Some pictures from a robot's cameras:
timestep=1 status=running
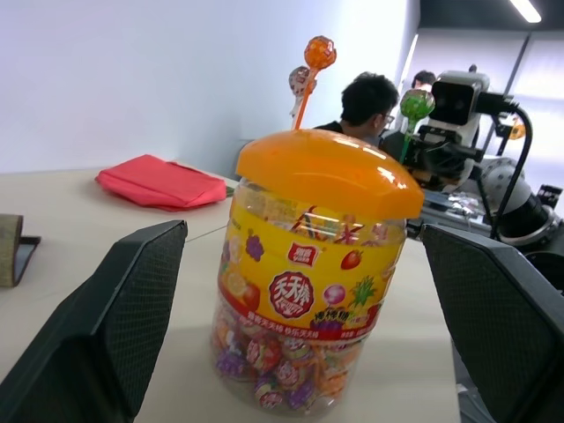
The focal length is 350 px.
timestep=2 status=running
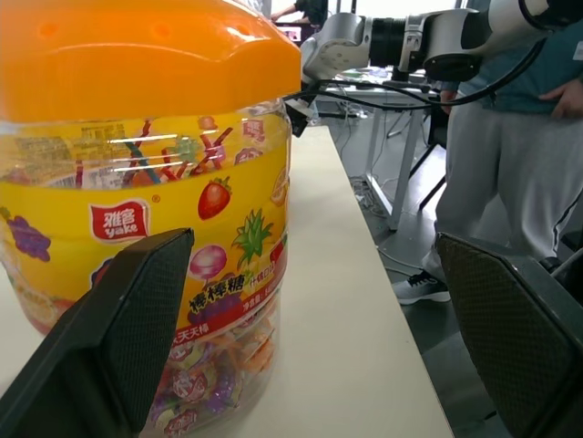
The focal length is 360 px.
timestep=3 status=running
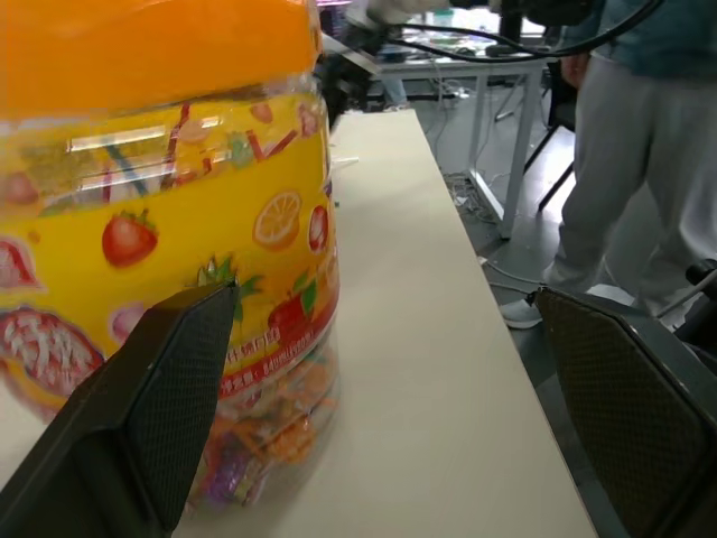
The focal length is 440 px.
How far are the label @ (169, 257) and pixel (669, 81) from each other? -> Approx. 1.036 meters.
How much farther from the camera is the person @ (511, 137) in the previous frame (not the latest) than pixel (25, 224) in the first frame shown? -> 0.503 meters.
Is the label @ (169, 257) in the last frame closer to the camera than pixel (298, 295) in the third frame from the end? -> Yes.
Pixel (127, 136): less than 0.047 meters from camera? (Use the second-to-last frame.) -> No.
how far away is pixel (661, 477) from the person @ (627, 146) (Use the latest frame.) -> Approx. 1.038 meters.
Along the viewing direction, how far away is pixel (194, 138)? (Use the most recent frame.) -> Approx. 0.105 meters.
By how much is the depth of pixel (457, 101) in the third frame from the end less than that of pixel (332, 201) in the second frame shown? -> 0.127 meters.
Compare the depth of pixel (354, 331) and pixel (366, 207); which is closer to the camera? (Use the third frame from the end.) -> Pixel (366, 207).
